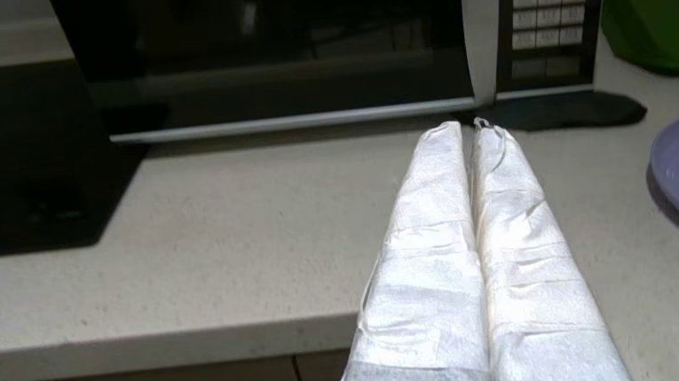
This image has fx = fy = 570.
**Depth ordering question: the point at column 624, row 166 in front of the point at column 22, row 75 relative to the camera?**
Yes.

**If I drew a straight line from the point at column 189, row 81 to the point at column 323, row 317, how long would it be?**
0.274m.

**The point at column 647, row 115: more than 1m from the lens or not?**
No.

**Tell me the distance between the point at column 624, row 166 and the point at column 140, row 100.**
0.456m.

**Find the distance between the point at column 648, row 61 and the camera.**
0.605m.

